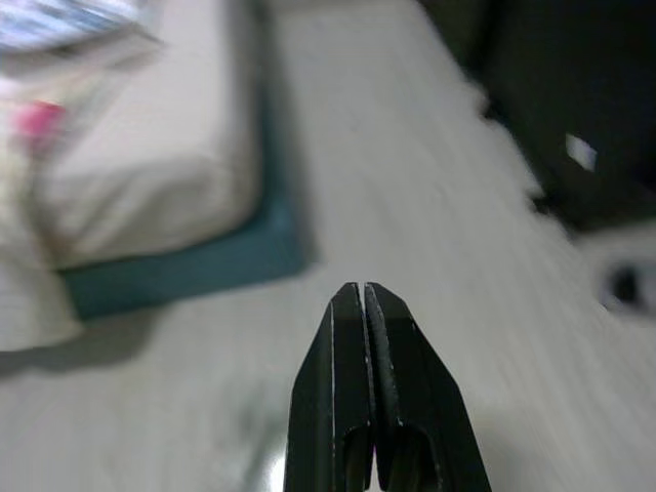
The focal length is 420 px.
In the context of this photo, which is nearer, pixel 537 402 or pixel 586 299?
pixel 537 402

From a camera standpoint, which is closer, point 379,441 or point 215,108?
point 379,441

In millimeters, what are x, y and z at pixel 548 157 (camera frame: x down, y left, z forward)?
(-164, -424, 808)

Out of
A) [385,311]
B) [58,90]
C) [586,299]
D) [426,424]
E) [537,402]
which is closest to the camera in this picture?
[426,424]

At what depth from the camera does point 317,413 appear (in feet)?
0.228

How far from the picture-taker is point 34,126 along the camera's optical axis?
18.72 inches

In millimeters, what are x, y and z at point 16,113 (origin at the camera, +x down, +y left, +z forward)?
(-150, 360, 489)

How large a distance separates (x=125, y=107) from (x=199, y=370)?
46.5cm

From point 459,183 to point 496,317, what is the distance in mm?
296

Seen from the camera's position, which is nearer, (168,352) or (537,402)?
(537,402)

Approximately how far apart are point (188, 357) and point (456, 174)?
660 millimetres

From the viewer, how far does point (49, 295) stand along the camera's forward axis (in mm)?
553

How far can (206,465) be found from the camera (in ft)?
2.196

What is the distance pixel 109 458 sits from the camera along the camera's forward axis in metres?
0.701

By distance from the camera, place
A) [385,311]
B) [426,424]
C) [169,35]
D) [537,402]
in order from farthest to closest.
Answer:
[537,402] > [169,35] > [385,311] > [426,424]

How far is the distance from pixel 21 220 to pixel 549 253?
853 mm

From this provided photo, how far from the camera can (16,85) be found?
0.508m

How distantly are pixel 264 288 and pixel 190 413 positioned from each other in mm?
255

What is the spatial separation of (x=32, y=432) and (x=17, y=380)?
0.352 ft

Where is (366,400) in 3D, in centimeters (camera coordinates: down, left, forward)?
(2.6, -0.6, 7.0)

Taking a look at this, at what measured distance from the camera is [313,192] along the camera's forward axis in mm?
919

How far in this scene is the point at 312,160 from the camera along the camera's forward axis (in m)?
0.960

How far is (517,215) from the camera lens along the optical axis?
2.818 feet
